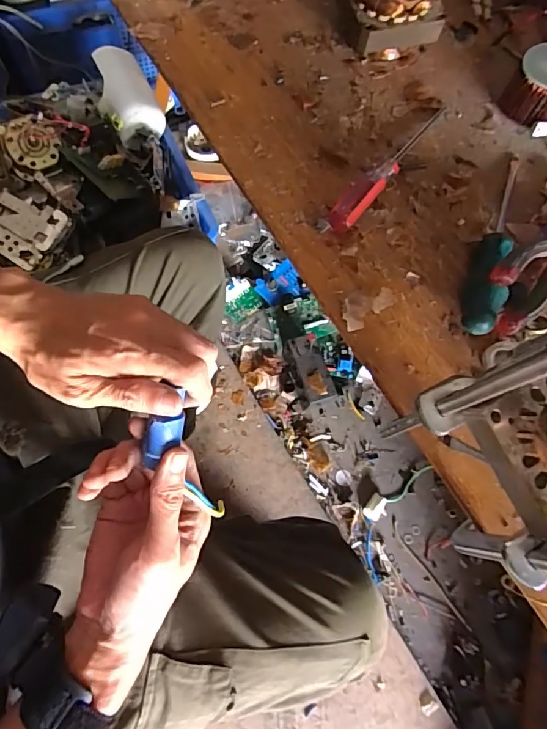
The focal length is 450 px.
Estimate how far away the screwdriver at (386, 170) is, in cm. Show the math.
Edges: (442, 106), (332, 232)
True size parallel to the image plane: about 14.1 cm
Size in pixels = sqrt((442 - 332)^2 + (232 - 106)^2) = 167 px
Depth = focal length * true size / size in pixels = 450 * 14.1 / 167 = 38.0 cm
